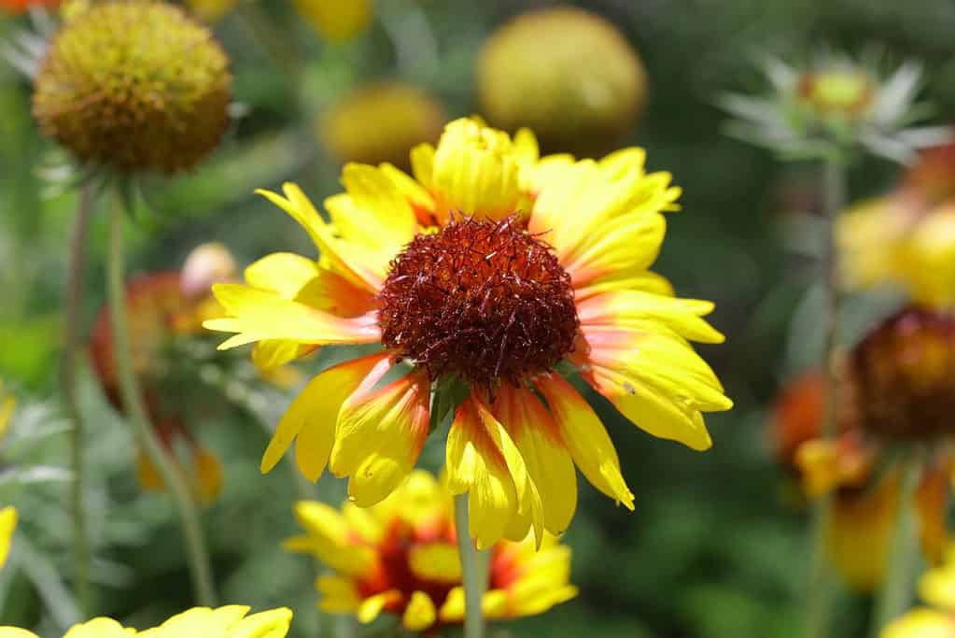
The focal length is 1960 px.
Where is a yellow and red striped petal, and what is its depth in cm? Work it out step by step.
Location: (283, 320)
Edges: (204, 322), (380, 335)
Apparent span = sqrt((380 - 204)^2 + (335 - 322)^2) = 176 px
Real span ≈ 2.2 cm
Distance from the camera = focal length * real span / apparent span = 1960 * 2.2 / 176 = 24.5 cm
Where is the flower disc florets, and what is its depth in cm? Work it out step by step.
Location: (480, 303)
Edges: (380, 295), (575, 312)
Apparent span = sqrt((575 - 380)^2 + (312 - 295)^2) = 196 px
Real span ≈ 2.4 cm
Distance from the camera = focal length * real span / apparent span = 1960 * 2.4 / 196 = 24.0 cm
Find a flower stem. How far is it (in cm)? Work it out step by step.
Location: (72, 395)
Edges: (83, 189), (87, 617)
Apparent span = sqrt((87 - 83)^2 + (617 - 189)^2) = 428 px
Real span ≈ 6.3 cm
Distance from the camera = focal length * real span / apparent span = 1960 * 6.3 / 428 = 28.9 cm
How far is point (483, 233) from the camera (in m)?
0.249
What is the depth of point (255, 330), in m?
0.235
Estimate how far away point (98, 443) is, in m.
0.405
